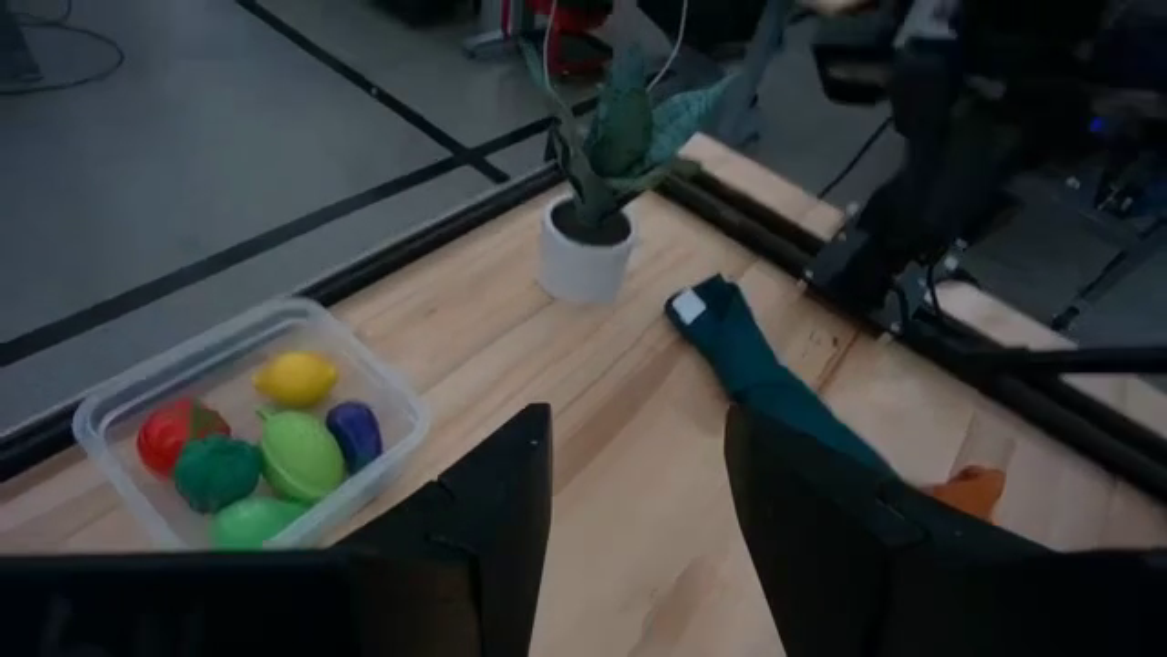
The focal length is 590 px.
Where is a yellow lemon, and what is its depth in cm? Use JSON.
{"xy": [294, 380], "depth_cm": 45.3}
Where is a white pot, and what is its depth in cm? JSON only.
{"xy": [580, 267], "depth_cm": 57.9}
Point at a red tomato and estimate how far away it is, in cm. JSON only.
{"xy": [185, 420], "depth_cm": 39.9}
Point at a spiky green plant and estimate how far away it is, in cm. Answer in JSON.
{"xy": [613, 157], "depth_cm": 51.3}
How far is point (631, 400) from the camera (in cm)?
54.6
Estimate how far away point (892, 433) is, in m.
0.58
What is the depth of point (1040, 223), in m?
2.73
